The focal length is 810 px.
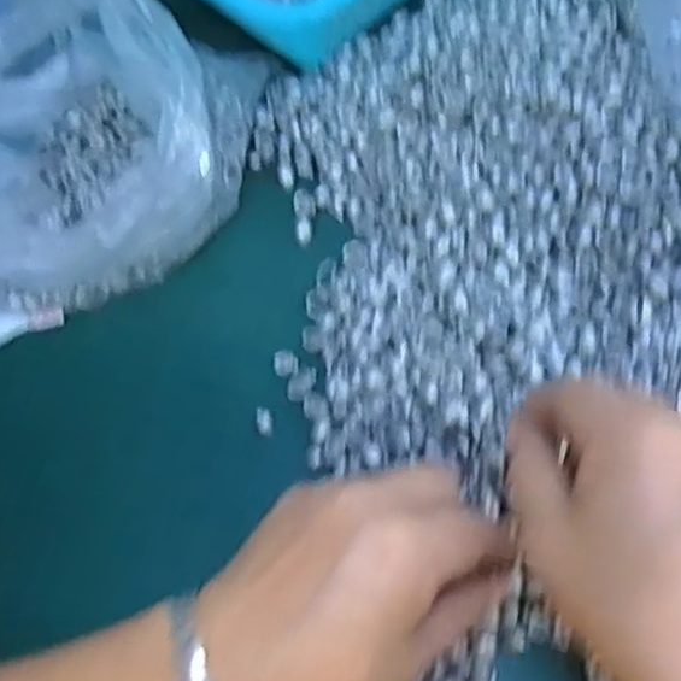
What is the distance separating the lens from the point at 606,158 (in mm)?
360

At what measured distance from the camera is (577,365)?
33.7 centimetres

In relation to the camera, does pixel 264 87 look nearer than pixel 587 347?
No

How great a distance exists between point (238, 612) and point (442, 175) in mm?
221

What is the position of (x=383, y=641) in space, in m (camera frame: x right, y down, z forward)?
(0.015, 0.095, 0.272)

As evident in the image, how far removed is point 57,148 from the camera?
436 millimetres

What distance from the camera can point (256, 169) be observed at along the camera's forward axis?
440mm

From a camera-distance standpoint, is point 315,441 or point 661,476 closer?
point 661,476

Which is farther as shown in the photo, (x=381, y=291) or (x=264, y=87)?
(x=264, y=87)

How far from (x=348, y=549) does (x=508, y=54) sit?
25.7 cm

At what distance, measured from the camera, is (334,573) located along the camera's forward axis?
272 millimetres

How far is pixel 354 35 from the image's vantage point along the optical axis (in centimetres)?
45.4

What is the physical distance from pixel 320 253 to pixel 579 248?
13.1 cm

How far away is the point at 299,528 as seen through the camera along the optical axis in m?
0.29

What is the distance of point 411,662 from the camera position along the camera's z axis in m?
0.28

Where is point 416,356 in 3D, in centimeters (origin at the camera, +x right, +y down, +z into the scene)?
(3.5, 0.6, 36.6)

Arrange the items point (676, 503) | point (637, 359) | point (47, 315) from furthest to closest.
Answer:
point (47, 315) → point (637, 359) → point (676, 503)

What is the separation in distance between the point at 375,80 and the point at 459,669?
0.913ft

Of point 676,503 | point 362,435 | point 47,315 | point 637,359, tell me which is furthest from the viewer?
point 47,315

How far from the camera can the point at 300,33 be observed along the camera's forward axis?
0.44m

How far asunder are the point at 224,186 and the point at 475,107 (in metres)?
0.14

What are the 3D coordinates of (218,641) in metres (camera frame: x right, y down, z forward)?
(-0.037, 0.093, 0.274)

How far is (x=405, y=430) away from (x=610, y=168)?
0.501 feet
